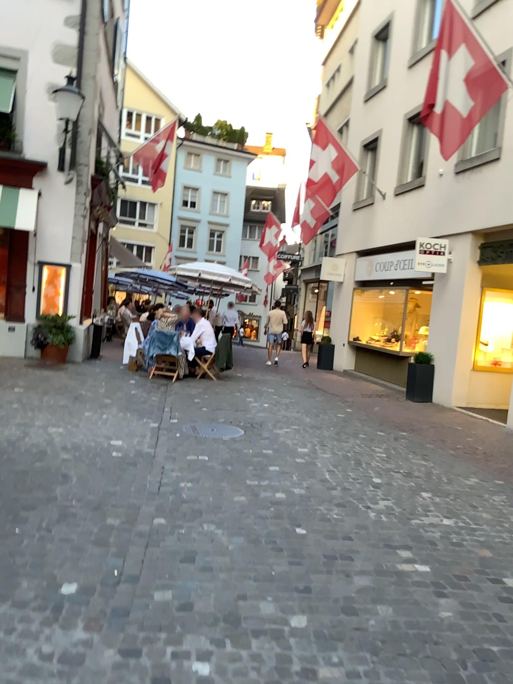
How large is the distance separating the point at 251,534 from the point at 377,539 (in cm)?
81

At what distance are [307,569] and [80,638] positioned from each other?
4.29 feet

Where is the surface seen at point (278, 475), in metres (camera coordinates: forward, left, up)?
(4.89, -0.19, -1.22)

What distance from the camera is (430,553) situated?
11.5 ft

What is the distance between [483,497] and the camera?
187 inches

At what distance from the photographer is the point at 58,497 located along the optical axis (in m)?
3.89

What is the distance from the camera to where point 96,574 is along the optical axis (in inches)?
114

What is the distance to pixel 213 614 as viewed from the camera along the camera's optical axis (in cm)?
262

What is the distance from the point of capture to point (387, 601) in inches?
113

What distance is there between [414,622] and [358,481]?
2.25 meters

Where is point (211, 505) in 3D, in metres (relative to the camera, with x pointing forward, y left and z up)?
(4.08, 0.32, -1.23)

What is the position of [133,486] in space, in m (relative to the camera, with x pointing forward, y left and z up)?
(4.28, 0.92, -1.15)

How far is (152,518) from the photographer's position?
12.2 ft

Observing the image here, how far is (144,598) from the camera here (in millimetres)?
2719

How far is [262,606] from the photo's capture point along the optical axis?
2725 millimetres
